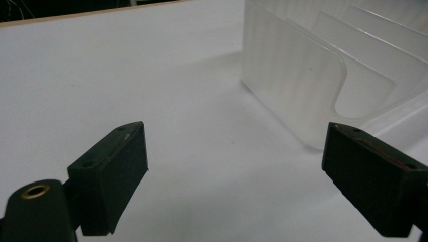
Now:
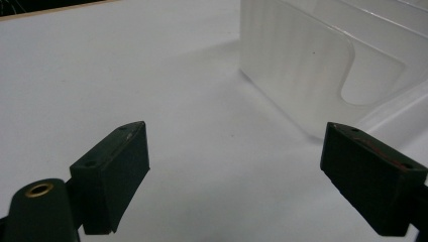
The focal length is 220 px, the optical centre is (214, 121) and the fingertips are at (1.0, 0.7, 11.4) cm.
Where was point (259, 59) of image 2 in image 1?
[260, 72]
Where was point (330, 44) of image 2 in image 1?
[325, 61]
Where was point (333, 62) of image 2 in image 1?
[328, 77]
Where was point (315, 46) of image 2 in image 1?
[312, 62]
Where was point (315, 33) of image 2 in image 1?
[312, 50]
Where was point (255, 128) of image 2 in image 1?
[255, 136]
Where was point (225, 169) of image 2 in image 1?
[225, 175]
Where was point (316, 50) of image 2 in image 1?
[313, 66]
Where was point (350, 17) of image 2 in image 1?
[347, 36]
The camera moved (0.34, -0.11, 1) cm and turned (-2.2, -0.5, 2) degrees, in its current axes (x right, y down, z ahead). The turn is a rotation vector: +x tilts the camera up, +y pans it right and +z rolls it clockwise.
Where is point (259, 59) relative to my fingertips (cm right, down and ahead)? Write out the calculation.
In image 1: (260, 72)
Lens distortion: small
Corrected for the turn = (260, 72) rotated by (2.2, 0.5, -2) degrees = (261, 61)
Disparity in x = 261 - 259 = 2 px, too small to triangulate
Estimated depth ~ 20.3 cm
Right of the camera = (x - centre x) * depth / focal length = (259 - 214) * 20.3 / 220 = 4.2 cm
Down from the camera = (y - centre y) * depth / focal length = (59 - 121) * 20.3 / 220 = -5.7 cm
Offset = (right, down, depth) - fingertips = (4.2, -5.7, 20.3) - (1.0, 0.7, 11.4) = (3.2, -6.4, 8.9) cm
Would the fingertips close on that exact spot? no
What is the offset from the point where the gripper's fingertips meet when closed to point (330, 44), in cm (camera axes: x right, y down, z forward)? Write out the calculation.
In image 1: (325, 61)
Lens distortion: small
Corrected for the turn = (325, 61) rotated by (2.2, 0.5, -2) degrees = (326, 48)
Disparity in x = 326 - 330 = -4 px, too small to triangulate
Estimated depth ~ 13.1 cm
Right of the camera = (x - centre x) * depth / focal length = (330 - 214) * 13.1 / 220 = 6.9 cm
Down from the camera = (y - centre y) * depth / focal length = (44 - 121) * 13.1 / 220 = -4.6 cm
Offset = (right, down, depth) - fingertips = (6.9, -4.6, 13.1) - (1.0, 0.7, 11.4) = (5.9, -5.3, 1.7) cm
Would the fingertips close on that exact spot? no
